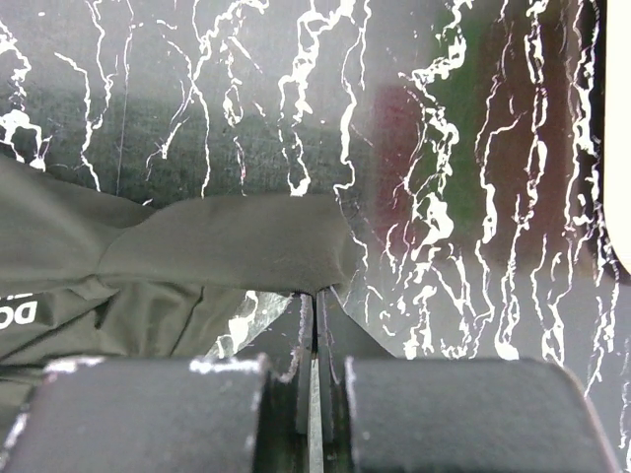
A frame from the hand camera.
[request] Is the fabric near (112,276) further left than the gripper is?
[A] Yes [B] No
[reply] A
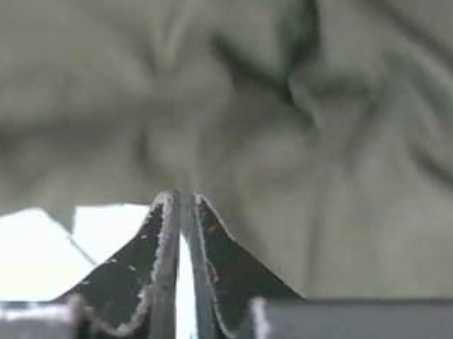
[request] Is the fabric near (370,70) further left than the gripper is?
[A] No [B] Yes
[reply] A
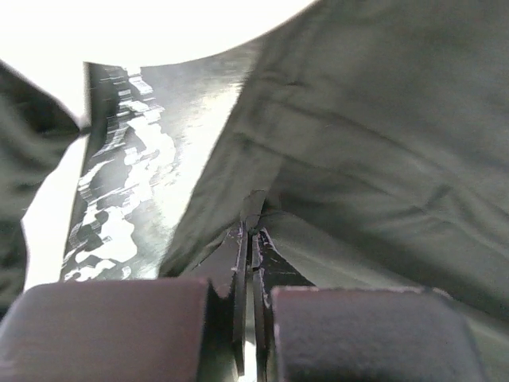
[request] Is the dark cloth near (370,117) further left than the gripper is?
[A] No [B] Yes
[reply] A
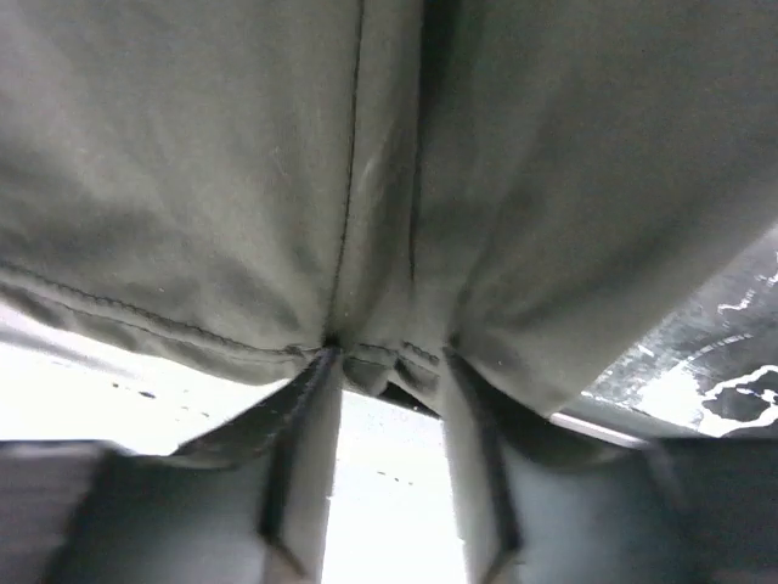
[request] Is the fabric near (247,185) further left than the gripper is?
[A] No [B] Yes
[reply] B
